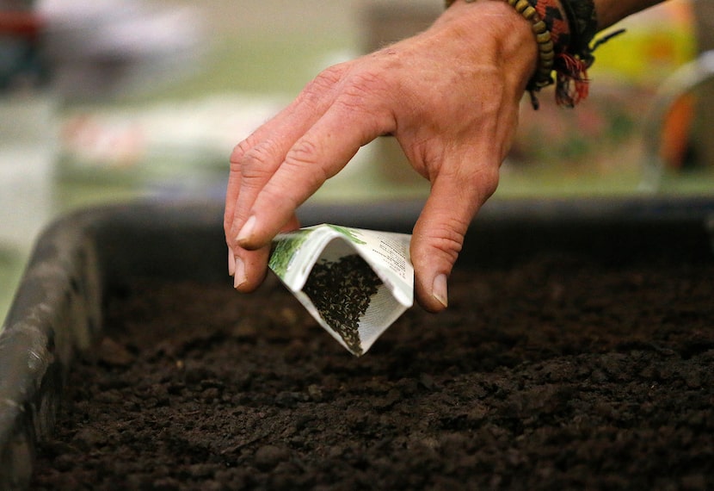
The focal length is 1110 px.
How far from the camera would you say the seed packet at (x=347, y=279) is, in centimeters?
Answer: It's roughly 50.4 centimeters from the lens.
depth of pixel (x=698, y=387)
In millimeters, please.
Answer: I'd say 493 millimeters.
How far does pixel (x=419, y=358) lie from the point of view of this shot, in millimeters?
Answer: It's about 562 millimeters away.
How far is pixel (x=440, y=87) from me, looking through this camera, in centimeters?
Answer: 50.5 centimeters.
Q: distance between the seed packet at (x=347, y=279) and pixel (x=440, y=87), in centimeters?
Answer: Roughly 9.7 centimeters in a straight line.
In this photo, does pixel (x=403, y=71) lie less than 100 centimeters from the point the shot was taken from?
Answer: Yes
